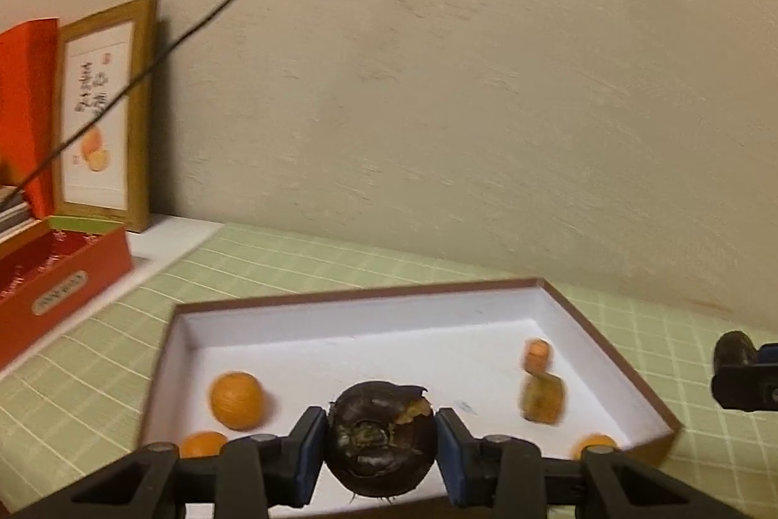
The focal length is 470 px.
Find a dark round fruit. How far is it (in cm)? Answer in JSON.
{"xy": [381, 426], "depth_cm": 13.3}
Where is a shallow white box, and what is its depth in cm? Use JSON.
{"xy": [455, 338], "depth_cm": 40.5}
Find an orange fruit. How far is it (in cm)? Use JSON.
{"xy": [234, 395], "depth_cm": 28.9}
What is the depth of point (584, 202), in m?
0.478
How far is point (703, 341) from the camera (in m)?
0.409
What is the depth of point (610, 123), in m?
0.430
